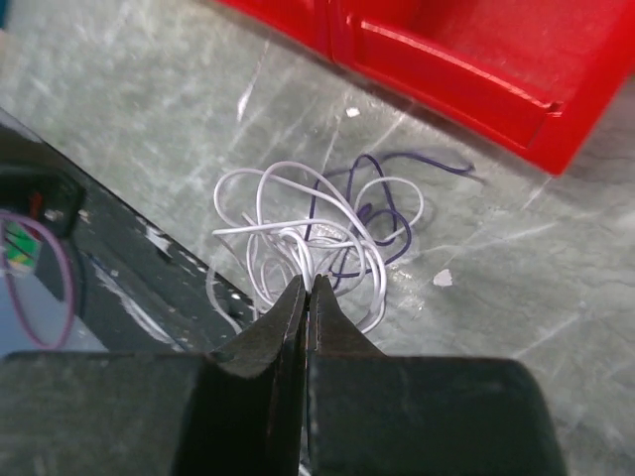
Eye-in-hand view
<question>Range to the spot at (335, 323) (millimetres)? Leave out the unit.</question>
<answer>95</answer>
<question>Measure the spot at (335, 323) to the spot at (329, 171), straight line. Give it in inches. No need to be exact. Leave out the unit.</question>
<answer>6</answer>
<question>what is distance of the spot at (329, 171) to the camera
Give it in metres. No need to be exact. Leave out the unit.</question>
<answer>0.23</answer>
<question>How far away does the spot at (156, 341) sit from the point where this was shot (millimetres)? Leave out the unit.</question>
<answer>300</answer>
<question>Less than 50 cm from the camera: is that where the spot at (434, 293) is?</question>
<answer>yep</answer>
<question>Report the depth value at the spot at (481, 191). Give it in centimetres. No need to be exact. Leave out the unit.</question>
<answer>19</answer>
